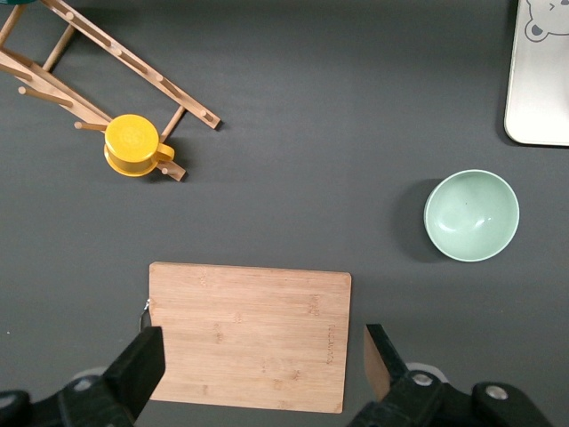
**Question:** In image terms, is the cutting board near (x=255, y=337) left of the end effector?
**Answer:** yes

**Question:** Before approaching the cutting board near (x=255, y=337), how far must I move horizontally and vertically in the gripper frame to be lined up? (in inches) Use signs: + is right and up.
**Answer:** -1.7, -6.7

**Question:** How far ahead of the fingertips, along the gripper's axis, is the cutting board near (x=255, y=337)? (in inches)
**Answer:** 15.3

